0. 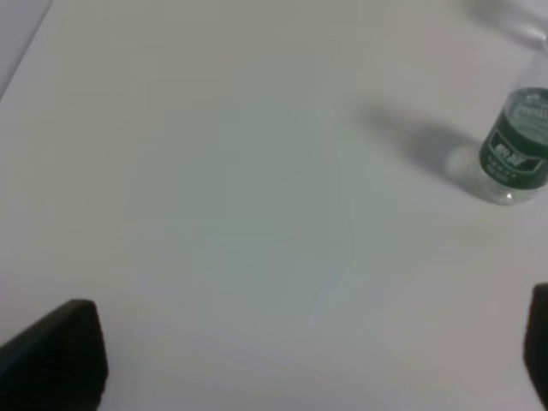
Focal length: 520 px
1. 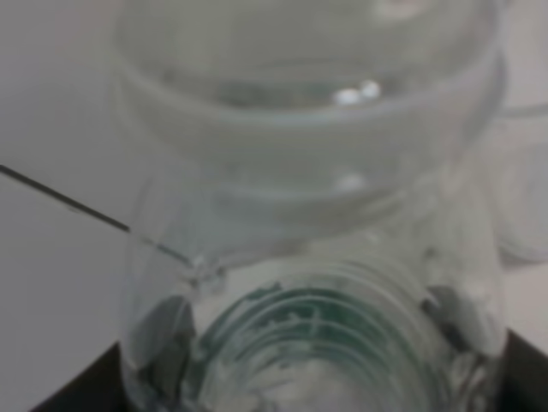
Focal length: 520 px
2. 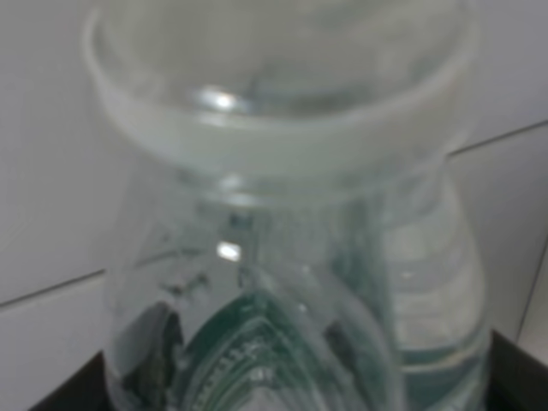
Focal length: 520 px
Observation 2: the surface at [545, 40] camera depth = 21.3 centimeters
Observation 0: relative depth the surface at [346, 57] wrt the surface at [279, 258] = 15.0 centimeters
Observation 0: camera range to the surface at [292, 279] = 37.0 centimeters
